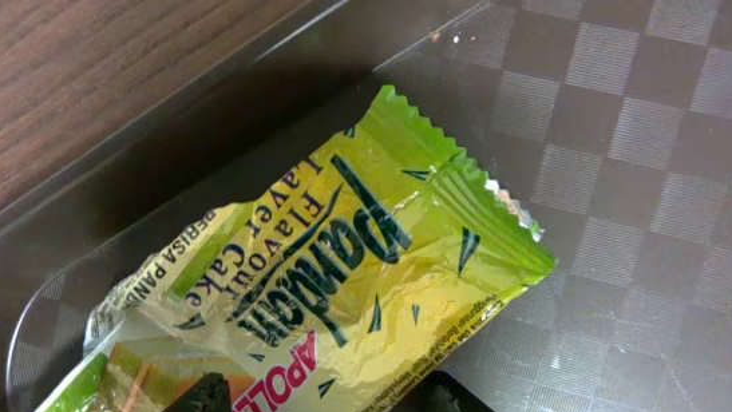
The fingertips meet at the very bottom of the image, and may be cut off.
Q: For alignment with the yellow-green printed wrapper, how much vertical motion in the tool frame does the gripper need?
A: 1.2 inches up
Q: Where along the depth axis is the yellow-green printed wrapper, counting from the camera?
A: 3.2 inches
